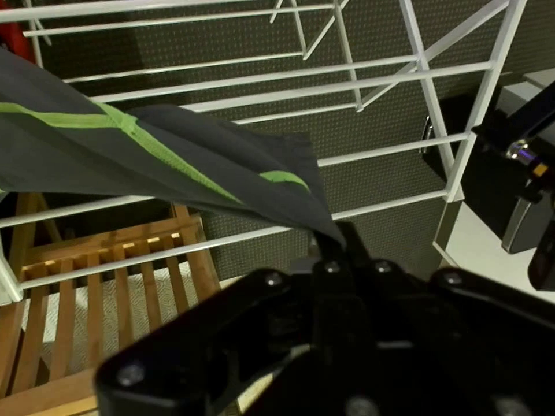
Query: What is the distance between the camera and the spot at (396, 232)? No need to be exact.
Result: I'd say 256 cm.
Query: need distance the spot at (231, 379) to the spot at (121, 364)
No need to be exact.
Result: Roughly 3 cm in a straight line.
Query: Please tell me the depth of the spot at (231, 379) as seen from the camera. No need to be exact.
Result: 10 cm.
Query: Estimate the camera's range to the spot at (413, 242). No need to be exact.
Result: That's 268 cm.
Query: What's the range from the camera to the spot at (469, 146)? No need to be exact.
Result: Looks like 67 cm.
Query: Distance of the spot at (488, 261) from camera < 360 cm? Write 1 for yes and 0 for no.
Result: 1
